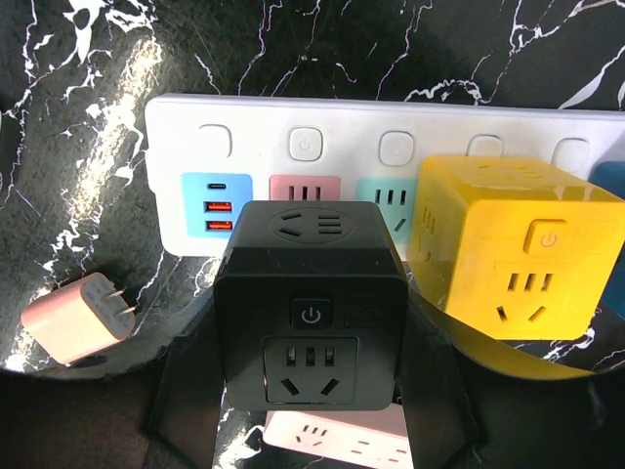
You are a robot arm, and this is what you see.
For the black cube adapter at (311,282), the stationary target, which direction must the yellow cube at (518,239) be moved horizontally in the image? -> left
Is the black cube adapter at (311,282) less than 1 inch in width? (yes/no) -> no
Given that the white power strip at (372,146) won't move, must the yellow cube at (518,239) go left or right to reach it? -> left
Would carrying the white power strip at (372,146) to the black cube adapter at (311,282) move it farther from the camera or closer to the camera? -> closer
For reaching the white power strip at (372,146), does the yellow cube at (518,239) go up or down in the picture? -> up
